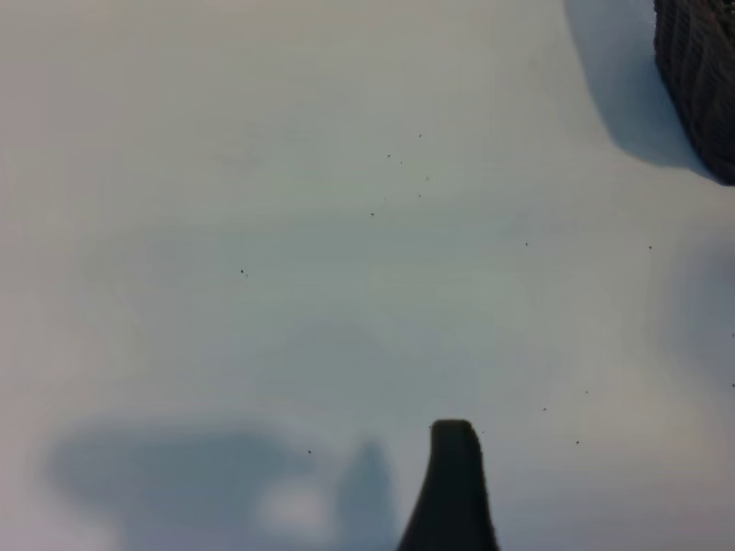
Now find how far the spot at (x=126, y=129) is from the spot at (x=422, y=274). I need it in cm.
23.4 cm
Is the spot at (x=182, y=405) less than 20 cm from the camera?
no
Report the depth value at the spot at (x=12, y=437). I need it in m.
0.313 m
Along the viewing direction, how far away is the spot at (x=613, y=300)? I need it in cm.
36.3 cm
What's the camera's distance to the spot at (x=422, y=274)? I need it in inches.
14.5 in
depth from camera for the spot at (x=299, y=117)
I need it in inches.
17.0 in
